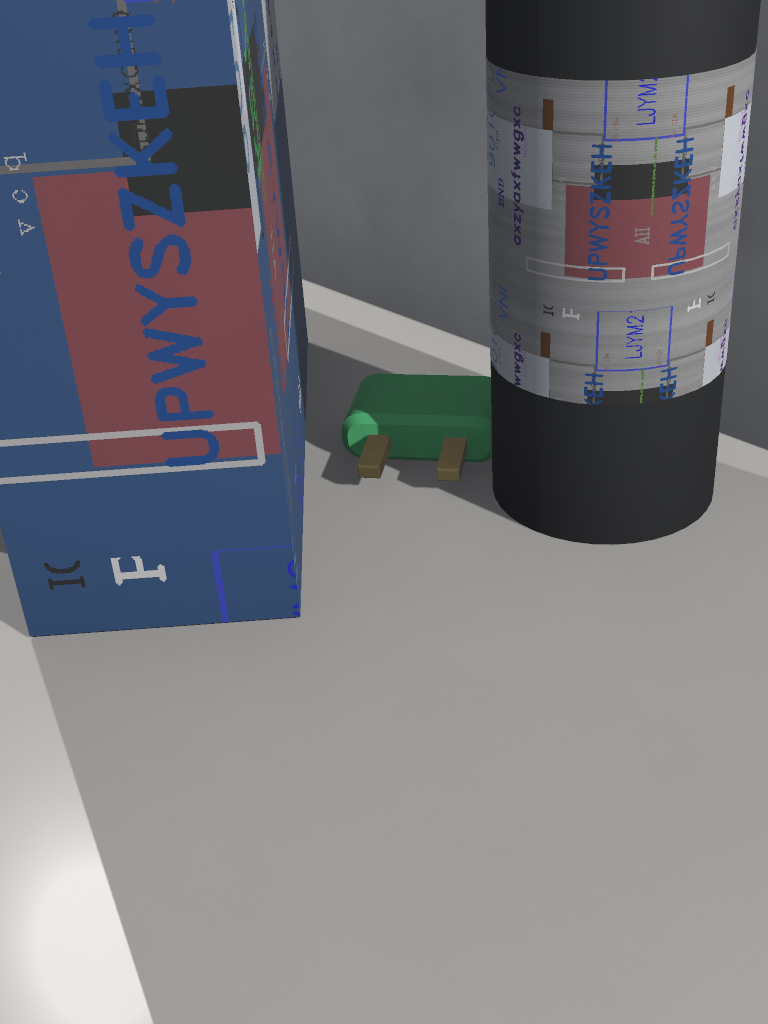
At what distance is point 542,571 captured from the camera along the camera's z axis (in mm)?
305

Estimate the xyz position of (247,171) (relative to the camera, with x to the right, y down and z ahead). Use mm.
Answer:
(-26, -66, 237)

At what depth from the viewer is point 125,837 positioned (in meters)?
0.237

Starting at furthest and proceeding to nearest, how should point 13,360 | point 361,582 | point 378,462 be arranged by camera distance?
point 378,462 → point 361,582 → point 13,360

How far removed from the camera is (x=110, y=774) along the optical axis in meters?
0.252

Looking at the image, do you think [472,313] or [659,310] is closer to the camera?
[659,310]

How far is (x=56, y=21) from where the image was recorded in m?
0.221

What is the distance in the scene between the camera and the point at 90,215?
0.240 metres

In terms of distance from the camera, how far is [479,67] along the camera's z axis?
1.220ft

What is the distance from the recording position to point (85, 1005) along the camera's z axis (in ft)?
0.674

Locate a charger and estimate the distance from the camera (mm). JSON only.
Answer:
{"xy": [420, 422], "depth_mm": 347}

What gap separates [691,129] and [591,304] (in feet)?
0.141

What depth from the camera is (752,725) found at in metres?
0.253

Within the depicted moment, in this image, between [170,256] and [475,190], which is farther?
[475,190]

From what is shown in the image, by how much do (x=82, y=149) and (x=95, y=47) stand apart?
0.063ft

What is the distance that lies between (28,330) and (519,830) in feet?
0.461

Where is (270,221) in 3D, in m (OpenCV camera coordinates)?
(-0.027, -0.069, 0.289)

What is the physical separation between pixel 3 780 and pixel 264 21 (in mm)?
202
